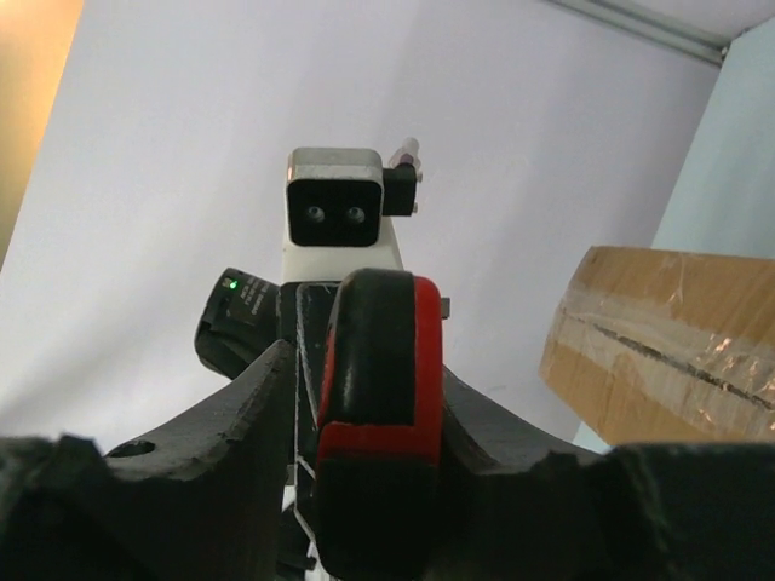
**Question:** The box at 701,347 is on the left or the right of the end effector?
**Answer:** I'd say right.

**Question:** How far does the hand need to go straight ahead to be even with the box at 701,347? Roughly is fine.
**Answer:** Estimated 3 inches.

